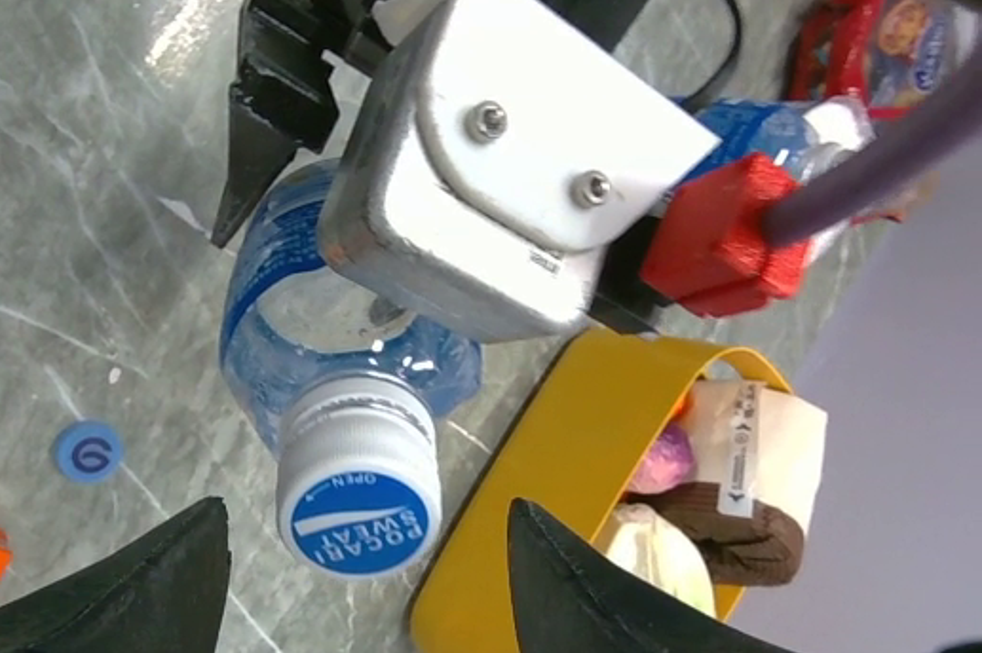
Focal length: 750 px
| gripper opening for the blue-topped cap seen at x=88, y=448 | 0.03 m. |
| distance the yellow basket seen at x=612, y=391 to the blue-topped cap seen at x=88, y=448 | 0.32 m. |
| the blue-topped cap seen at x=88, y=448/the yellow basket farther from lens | The yellow basket. |
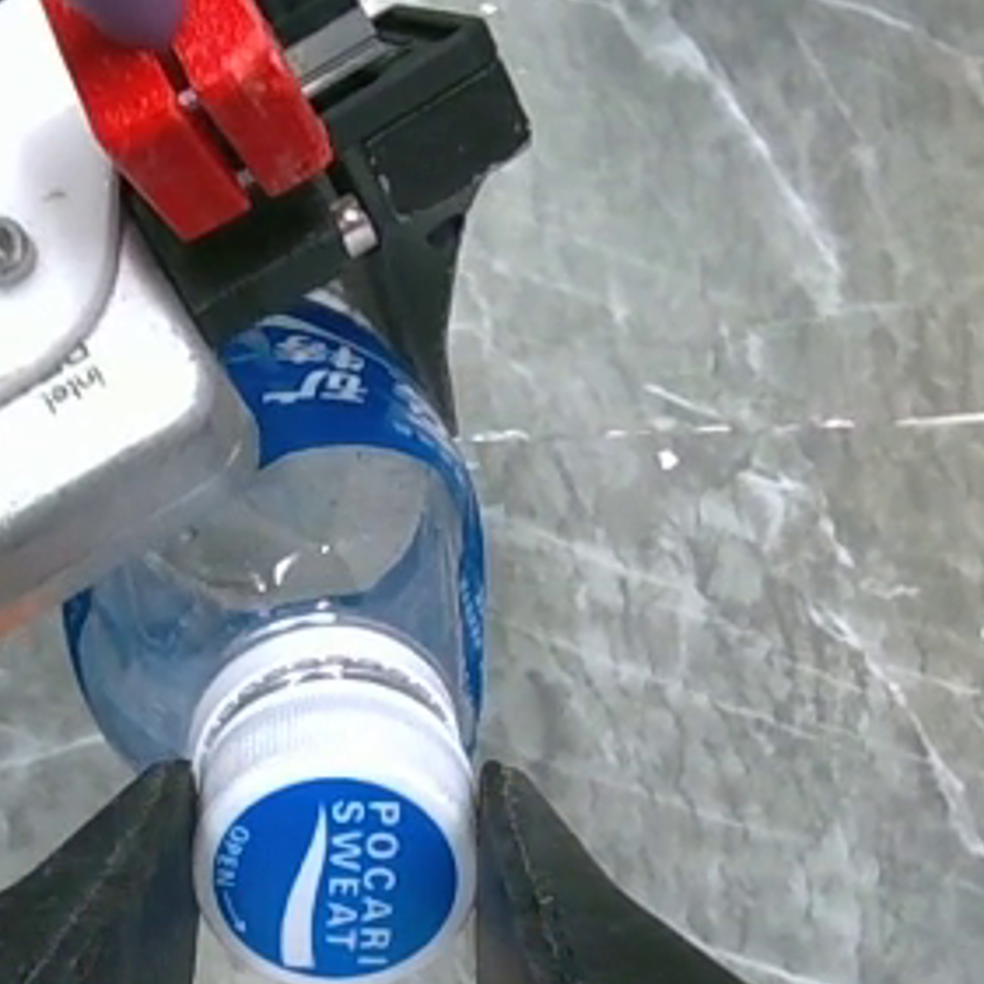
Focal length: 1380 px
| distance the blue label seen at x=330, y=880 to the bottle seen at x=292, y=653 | 0.03 m. |
